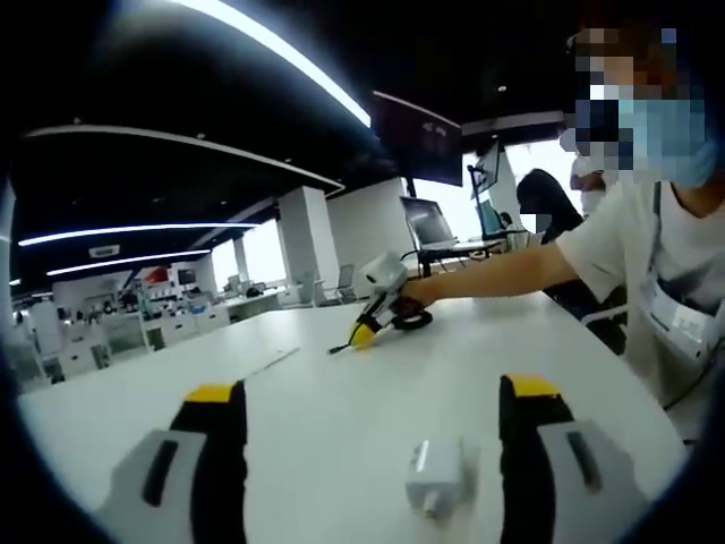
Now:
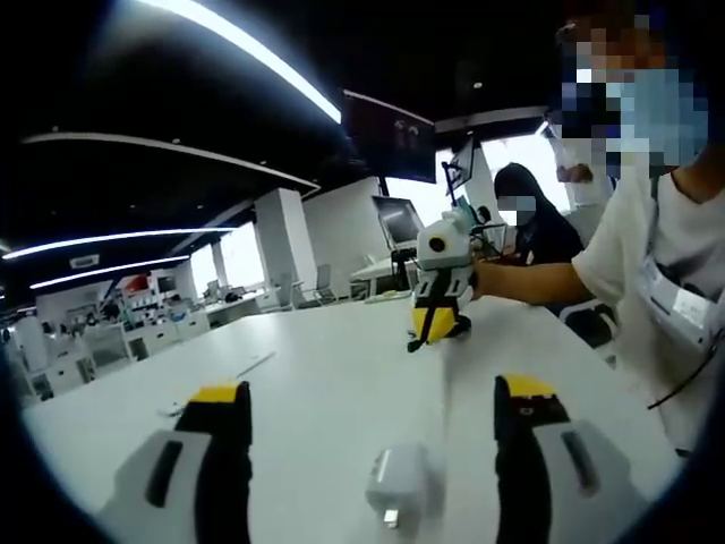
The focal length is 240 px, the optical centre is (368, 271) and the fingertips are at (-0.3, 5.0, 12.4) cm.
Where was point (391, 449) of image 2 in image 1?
[429, 440]
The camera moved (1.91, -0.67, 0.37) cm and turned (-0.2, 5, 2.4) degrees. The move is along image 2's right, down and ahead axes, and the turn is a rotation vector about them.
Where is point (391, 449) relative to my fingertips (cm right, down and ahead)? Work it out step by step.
Match in image 1: (429, 440)
Lens distortion: too large to triangulate
Estimated depth ≈ 13.7 cm
Right of the camera ≈ 1.7 cm
Down from the camera ≈ 12.8 cm
Offset = (right, down, depth) − fingertips = (1.7, 12.8, 13.7) − (-0.3, 5.0, 12.4) = (2.0, 7.8, 1.3) cm
If I closed now, would that point be between the fingertips? no
